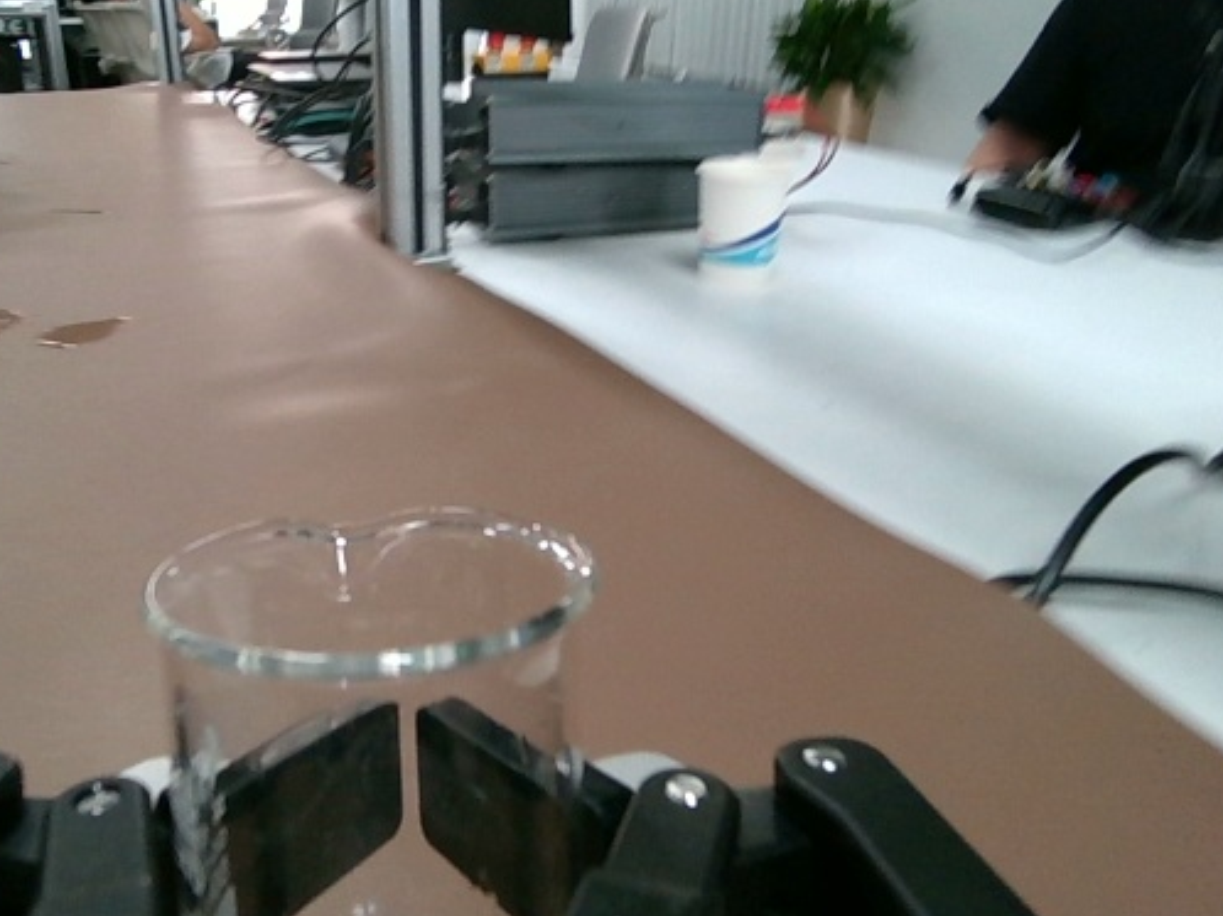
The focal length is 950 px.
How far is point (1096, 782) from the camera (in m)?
0.268
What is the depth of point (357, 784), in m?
0.102
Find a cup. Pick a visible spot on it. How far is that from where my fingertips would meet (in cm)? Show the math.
Where the fingertips would meet: pixel (416, 696), depth ≈ 16.4 cm
Cup: pixel (352, 664), depth ≈ 11.6 cm
Forward = object depth − fingertip depth = 11.6 − 16.4 = -4.8 cm
Right of the fingertips ≈ -0.5 cm
Down from the fingertips ≈ -2.1 cm
Total distance = √(forward² + right² + down²) = √((-4.8)² + (-0.5)² + (-2.1)²) = 5.3 cm
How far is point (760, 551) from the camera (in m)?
0.373
